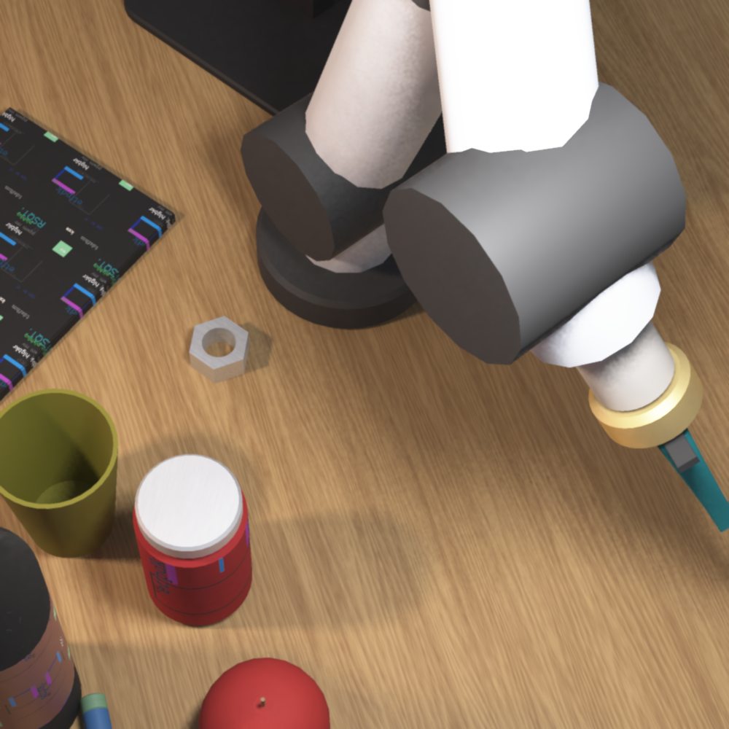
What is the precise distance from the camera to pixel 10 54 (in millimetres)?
1336

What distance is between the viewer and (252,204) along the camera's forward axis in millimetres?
1270

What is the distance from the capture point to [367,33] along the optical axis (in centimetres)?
93.5

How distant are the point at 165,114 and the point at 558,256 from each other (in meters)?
0.603

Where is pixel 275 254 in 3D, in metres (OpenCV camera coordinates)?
(-0.064, -0.079, 1.207)

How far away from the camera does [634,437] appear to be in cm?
90.9

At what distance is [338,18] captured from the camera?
135.1 centimetres

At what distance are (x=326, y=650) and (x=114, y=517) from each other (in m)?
0.171

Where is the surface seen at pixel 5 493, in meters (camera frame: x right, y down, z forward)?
(-0.220, 0.079, 1.030)

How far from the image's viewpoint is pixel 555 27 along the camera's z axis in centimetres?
78.8

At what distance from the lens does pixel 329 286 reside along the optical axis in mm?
1194

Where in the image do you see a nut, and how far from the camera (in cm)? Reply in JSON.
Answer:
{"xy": [219, 334], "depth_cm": 120.0}

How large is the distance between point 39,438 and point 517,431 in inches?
13.01

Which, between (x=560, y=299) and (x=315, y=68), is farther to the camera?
(x=315, y=68)

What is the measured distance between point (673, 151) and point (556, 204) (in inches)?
21.94

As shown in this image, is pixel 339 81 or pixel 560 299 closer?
pixel 560 299

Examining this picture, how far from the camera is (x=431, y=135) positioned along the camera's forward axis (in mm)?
1116

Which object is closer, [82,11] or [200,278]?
[200,278]
